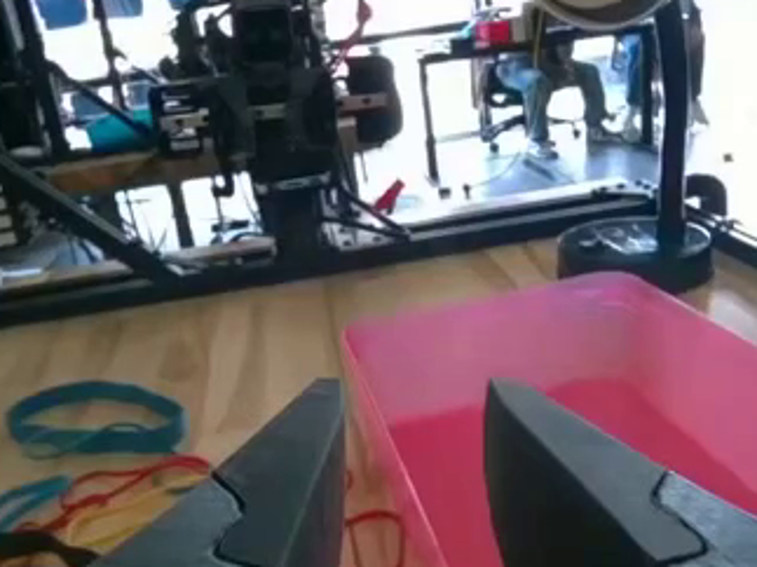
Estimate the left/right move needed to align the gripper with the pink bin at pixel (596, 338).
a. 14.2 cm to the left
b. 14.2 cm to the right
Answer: b.
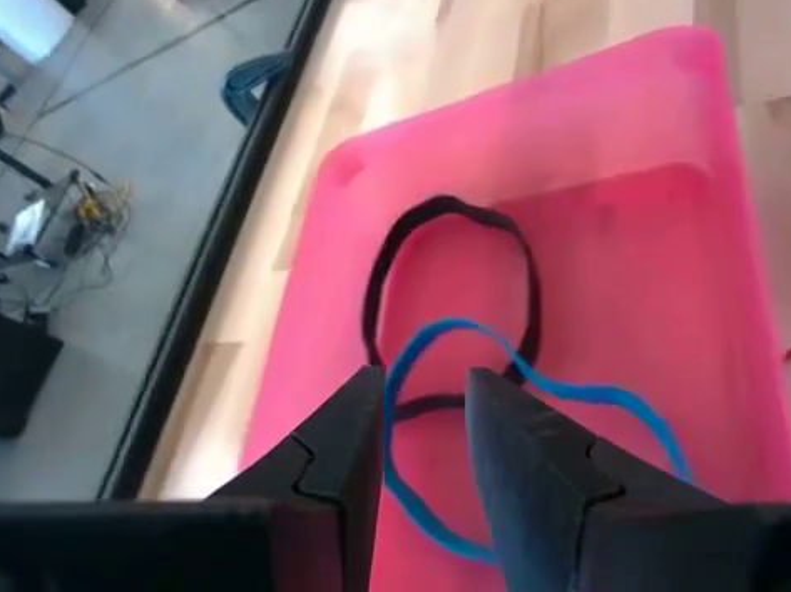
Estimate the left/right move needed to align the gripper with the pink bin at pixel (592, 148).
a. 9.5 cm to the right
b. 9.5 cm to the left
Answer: a.
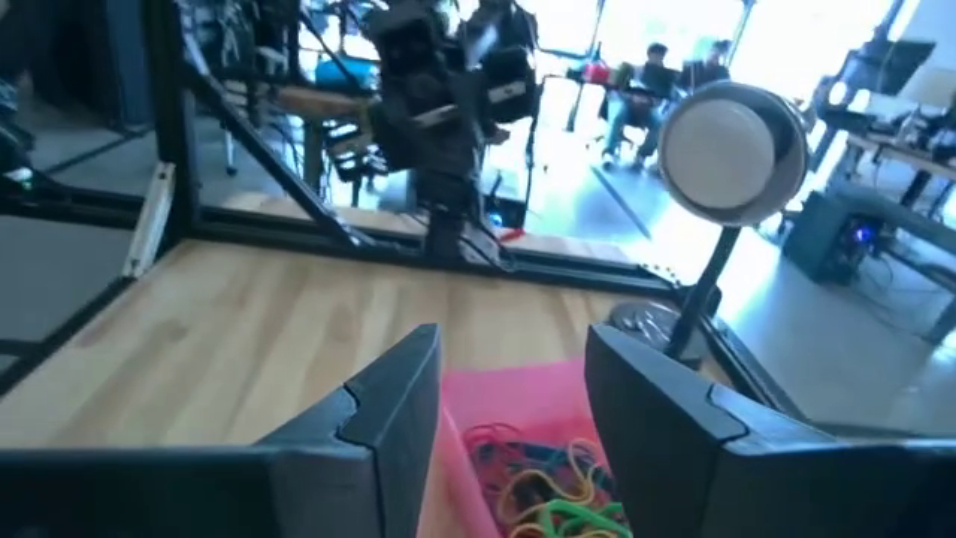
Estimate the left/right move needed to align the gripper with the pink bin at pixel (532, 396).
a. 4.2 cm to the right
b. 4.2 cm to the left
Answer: a.
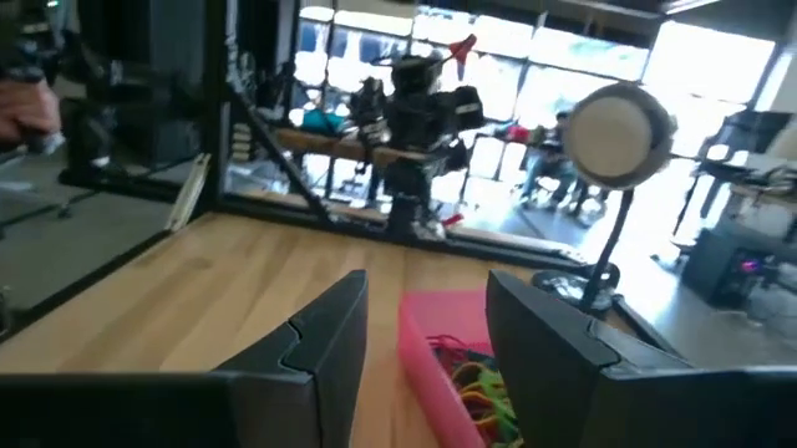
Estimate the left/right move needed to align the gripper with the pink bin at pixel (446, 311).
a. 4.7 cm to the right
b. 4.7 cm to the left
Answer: a.
